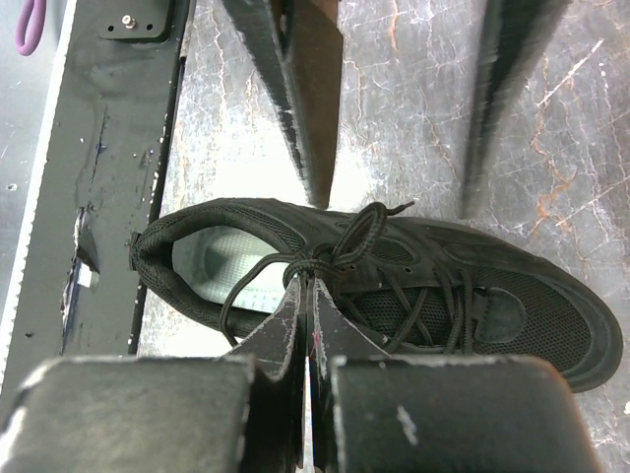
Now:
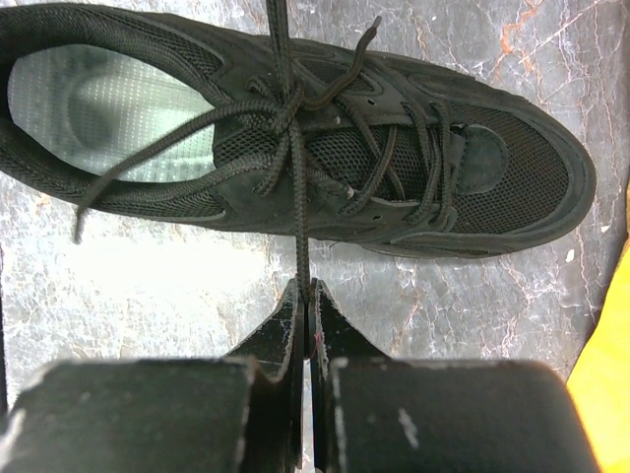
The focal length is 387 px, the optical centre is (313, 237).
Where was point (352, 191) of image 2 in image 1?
[386, 338]
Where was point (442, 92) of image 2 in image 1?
[470, 259]
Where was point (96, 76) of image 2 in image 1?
[226, 235]
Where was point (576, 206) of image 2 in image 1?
[601, 361]
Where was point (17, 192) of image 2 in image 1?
[158, 301]
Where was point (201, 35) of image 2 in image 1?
[294, 221]
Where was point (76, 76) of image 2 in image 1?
[213, 234]
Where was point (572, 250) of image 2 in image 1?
[629, 402]
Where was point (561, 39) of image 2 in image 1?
[595, 207]
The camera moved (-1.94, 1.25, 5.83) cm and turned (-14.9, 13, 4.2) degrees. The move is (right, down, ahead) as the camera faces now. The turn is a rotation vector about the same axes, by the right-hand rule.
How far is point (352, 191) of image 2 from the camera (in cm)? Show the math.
Match in image 1: (386, 338)
Lens distortion: small
Corrected for the turn = (386, 338) rotated by (14.9, -13, -4.2) degrees = (299, 232)
Parallax in x = 299 − 352 = -53 px
Pixels from centre = 299 − 313 = -14 px
Depth = (focal length × move right − pixels from centre × move ahead) / parallax = (387 × (-1.94) − (-14) × 5.83) / (-53) = (-750.78 − (-81.62)) / (-53) = -669.16 / (-53) = 12.6 cm
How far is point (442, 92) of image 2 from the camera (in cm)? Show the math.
Match in image 1: (470, 259)
Lens distortion: small
Corrected for the turn = (470, 259) rotated by (14.9, -13, -4.2) degrees = (374, 151)
Parallax in x = 374 − 442 = -68 px
Pixels from centre = 374 − 313 = 61 px
Depth = (focal length × move right − pixels from centre × move ahead) / parallax = (387 × (-1.94) − 61 × 5.83) / (-68) = (-750.78 − 355.63) / (-68) = -1106.41 / (-68) = 16.3 cm
